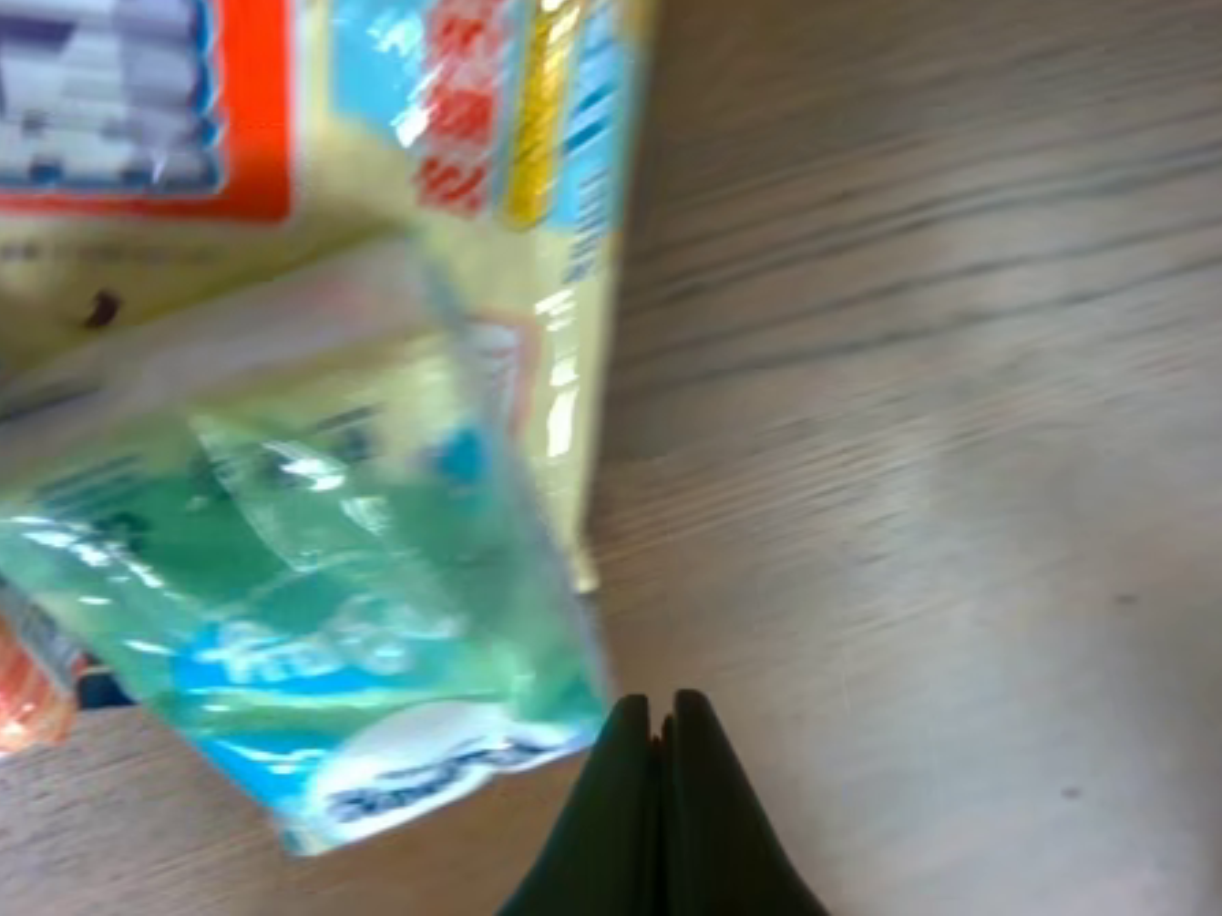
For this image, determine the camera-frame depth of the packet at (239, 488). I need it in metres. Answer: 0.088m
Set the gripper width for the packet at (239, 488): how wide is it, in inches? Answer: 1.9in
